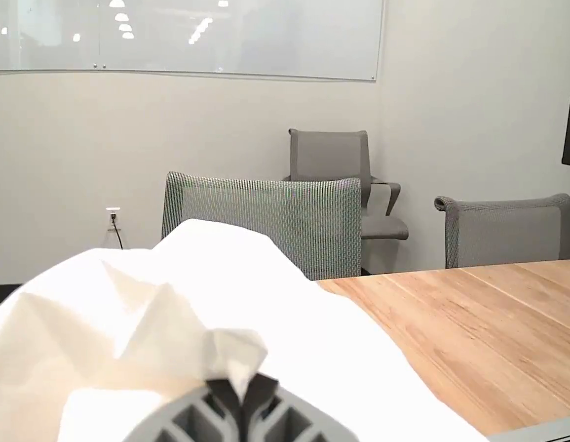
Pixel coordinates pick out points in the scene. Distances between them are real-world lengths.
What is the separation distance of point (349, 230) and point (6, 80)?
1917 millimetres

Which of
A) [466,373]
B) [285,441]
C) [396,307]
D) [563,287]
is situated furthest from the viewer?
[563,287]

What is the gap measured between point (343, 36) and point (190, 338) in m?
2.671

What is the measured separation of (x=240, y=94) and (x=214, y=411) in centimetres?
247.8

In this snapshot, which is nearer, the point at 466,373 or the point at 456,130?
the point at 466,373

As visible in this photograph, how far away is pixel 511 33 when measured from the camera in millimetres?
1720

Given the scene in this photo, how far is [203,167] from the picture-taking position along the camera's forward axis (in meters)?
2.488

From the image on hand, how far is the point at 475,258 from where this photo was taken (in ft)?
3.698

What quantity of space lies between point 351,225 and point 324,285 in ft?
0.692

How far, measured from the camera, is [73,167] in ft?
7.547

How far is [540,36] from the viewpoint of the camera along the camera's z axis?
159.1cm

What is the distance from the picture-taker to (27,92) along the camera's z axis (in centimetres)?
216.3

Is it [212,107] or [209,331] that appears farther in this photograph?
[212,107]

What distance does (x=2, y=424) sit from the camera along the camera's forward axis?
0.354ft

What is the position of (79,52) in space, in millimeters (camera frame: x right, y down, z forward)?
(-963, -812, 2196)

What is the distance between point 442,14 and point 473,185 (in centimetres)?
77.3

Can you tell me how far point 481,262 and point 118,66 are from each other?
1.891m

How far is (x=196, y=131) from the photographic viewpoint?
244.0cm

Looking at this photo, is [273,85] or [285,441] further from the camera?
[273,85]

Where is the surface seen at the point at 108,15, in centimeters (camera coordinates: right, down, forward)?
(-82.1, -98.6, 220.0)

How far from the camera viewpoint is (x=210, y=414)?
9.5 cm

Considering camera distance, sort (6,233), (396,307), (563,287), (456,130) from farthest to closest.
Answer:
(6,233) → (456,130) → (563,287) → (396,307)

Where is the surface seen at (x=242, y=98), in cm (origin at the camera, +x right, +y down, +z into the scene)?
(-20.6, -63.6, 247.4)
